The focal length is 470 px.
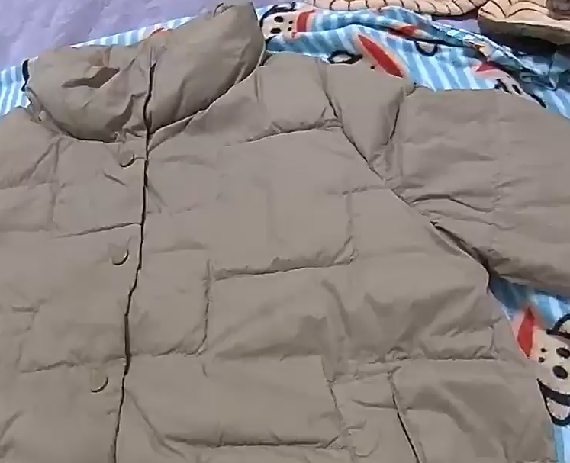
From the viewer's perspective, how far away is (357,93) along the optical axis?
38.0 centimetres

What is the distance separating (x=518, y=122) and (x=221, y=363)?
0.290m

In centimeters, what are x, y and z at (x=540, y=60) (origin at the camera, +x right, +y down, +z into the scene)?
(25.5, -19.1, 40.8)

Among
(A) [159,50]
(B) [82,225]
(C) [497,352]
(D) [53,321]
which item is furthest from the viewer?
(A) [159,50]

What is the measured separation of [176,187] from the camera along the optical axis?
0.380m

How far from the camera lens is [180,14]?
53.7cm

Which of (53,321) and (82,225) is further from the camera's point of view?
(82,225)

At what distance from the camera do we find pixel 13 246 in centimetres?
36.1

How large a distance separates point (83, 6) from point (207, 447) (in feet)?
1.964

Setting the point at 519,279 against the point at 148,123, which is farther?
the point at 148,123

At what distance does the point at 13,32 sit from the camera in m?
0.587

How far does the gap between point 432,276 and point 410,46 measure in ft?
0.845

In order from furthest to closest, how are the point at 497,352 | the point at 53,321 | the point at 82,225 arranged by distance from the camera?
the point at 82,225 → the point at 53,321 → the point at 497,352

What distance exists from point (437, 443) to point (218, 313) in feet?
0.533

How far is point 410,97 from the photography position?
13.95 inches

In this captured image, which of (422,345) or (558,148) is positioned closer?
(422,345)

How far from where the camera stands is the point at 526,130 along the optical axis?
0.332m

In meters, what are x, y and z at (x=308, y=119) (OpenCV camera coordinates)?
(0.019, -0.093, 0.376)

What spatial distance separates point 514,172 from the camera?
1.025 feet

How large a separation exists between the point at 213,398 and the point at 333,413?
73 mm

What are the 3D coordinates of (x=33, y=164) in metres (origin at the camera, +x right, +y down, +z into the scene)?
(-0.233, -0.076, 0.398)

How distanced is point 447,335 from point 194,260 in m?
0.181

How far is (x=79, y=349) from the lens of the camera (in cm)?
29.5
